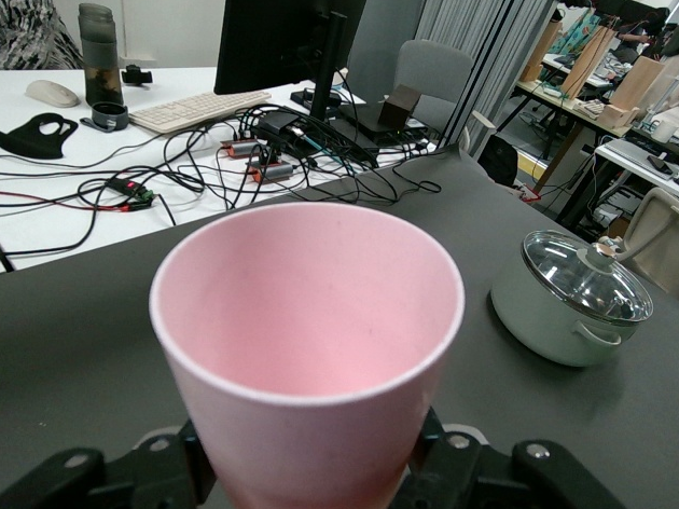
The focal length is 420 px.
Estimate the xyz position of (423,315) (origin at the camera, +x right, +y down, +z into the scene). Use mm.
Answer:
(23, 17, 116)

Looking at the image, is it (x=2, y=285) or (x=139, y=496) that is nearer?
(x=139, y=496)

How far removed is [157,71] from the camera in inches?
48.68

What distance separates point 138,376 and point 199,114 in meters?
0.741

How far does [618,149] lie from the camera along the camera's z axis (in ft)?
6.430

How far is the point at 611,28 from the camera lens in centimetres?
221.5

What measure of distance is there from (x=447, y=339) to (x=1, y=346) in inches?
24.16

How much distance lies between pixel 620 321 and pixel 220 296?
2.351ft

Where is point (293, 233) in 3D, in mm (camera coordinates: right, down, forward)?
(-14, -6, 126)

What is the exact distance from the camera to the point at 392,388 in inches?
2.97

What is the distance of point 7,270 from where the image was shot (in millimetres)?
601

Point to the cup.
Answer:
(310, 342)

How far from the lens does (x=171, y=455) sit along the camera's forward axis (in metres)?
0.110

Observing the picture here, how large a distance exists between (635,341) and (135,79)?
4.468 ft

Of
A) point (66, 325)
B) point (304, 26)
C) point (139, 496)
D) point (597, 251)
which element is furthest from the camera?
point (304, 26)

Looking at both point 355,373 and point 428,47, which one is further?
point 428,47

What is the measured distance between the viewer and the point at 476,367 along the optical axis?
0.684 m

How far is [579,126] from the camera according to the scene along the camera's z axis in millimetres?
2467
